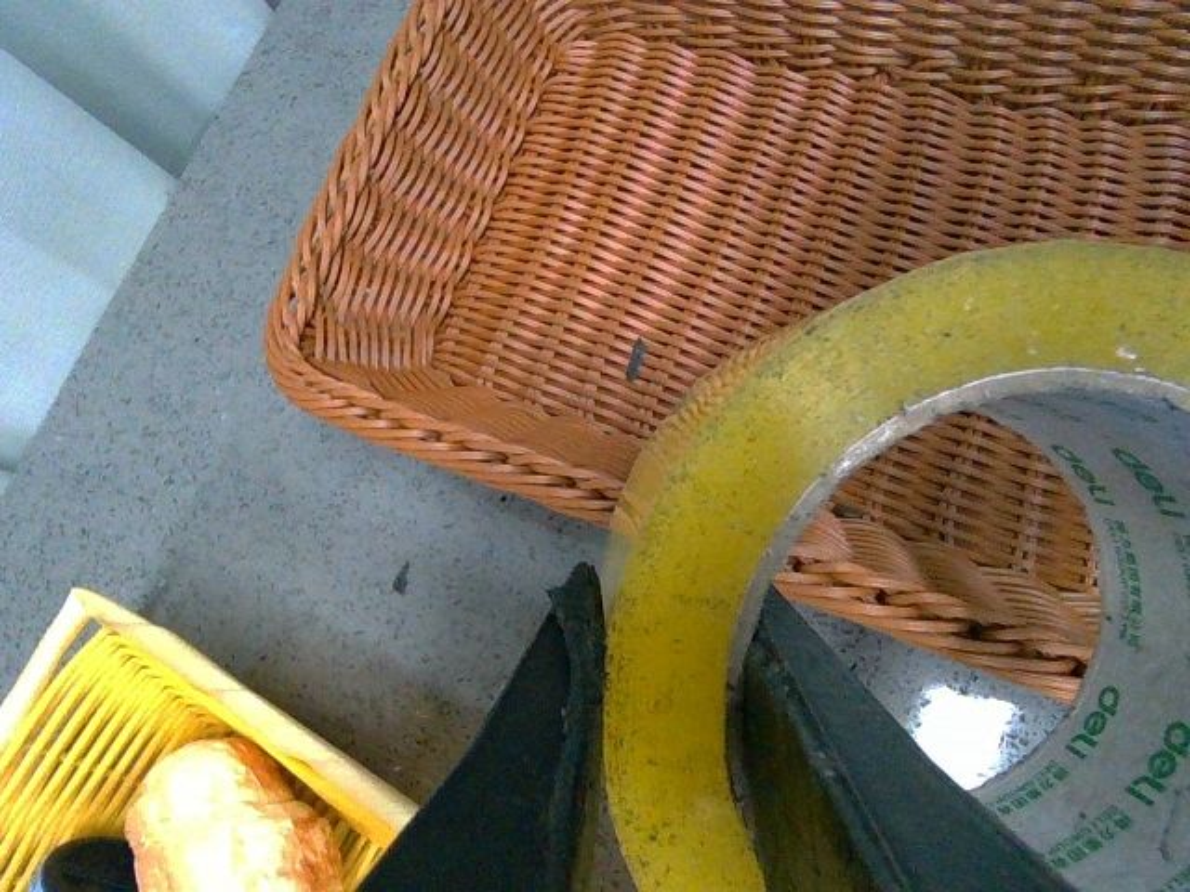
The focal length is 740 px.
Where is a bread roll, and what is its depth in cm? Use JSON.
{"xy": [216, 822], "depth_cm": 22.4}
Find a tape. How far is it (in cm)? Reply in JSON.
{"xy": [1060, 339], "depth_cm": 8.2}
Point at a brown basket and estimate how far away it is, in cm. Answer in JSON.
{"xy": [584, 196], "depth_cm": 30.2}
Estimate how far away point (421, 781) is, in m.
0.269
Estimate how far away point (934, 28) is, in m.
0.267
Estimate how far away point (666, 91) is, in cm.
30.5
